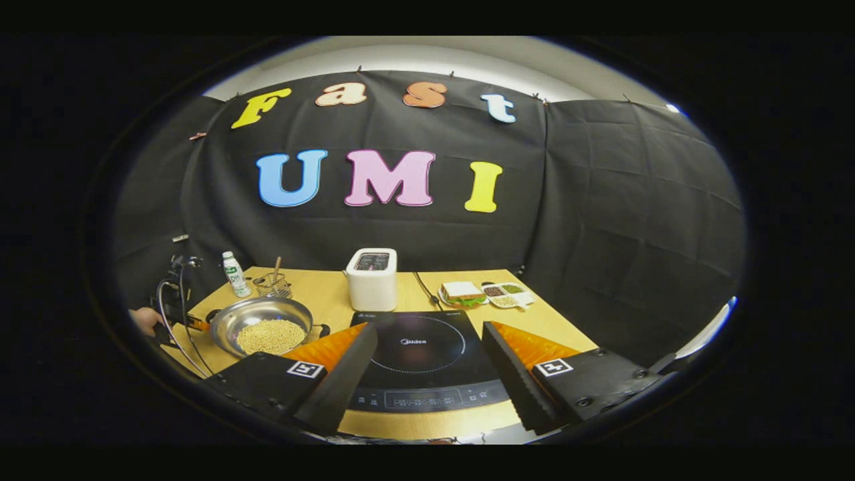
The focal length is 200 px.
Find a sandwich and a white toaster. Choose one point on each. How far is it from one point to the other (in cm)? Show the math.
Sandwich: pixel (461, 294), depth ≈ 55.2 cm
White toaster: pixel (372, 266), depth ≈ 52.8 cm
Offset in the image plane ≈ 25.9 cm
Depth offset = 55.2 - 52.8 = 2.4 cm
Distance = √(offset in the image plane² + depth offset²) = √(25.9² + 2.4²) = 26.0 cm
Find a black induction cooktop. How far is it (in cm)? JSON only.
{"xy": [431, 373], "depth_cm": 29.3}
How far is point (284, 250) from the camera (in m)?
0.77
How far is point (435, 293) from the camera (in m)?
0.65
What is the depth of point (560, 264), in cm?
86.2
